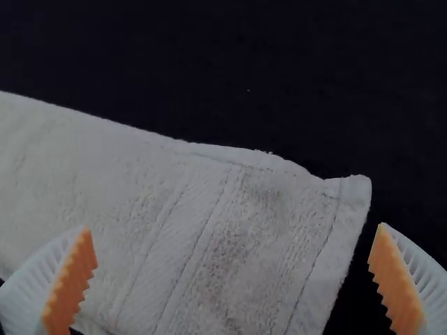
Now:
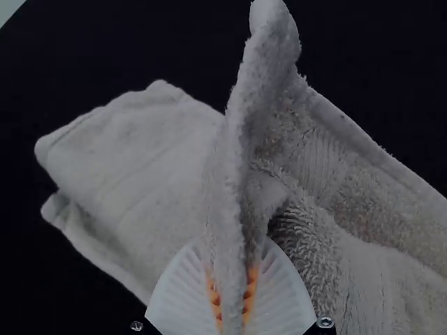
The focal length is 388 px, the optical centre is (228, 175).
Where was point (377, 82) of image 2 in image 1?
[136, 26]
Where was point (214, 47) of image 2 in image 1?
[23, 47]
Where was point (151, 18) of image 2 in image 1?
out of view
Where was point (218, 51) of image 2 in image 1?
[25, 48]
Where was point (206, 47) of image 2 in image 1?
[18, 49]
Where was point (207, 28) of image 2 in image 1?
[22, 34]
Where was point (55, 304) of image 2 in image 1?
out of view
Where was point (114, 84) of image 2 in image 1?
out of view
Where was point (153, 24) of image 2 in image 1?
out of view
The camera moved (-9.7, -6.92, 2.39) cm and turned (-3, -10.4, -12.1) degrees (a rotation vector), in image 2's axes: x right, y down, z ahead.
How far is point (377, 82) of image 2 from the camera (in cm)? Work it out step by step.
Match in image 1: (136, 26)
Lens distortion: too large to triangulate
Depth by eye ≈ 23.9 cm
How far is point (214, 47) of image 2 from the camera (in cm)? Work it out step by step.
Match in image 1: (23, 47)
Lens distortion: too large to triangulate
Depth by eye ≈ 29.2 cm
